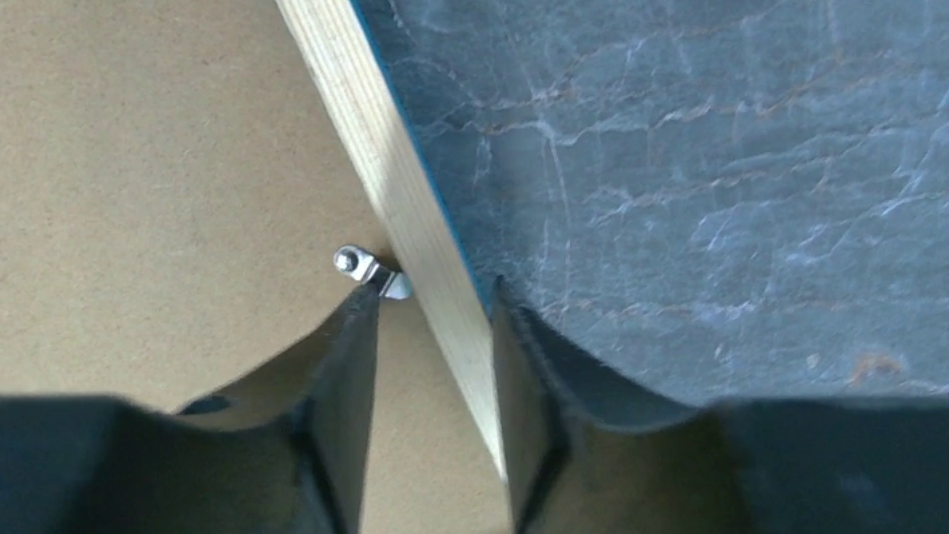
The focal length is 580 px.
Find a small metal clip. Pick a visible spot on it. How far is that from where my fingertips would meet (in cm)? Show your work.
Where the fingertips would meet: at (434, 294), depth: about 15.0 cm
Small metal clip: at (354, 260), depth: about 15.4 cm
Forward = object depth - fingertip depth = 15.4 - 15.0 = 0.4 cm
Right of the fingertips: about -2.1 cm
Down from the fingertips: about -0.8 cm
Total distance = sqrt(forward^2 + right^2 + down^2) = sqrt(0.4^2 + (-2.1)^2 + (-0.8)^2) = 2.3 cm
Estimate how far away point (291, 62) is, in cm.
13.6
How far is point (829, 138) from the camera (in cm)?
15.9
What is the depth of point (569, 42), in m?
0.14
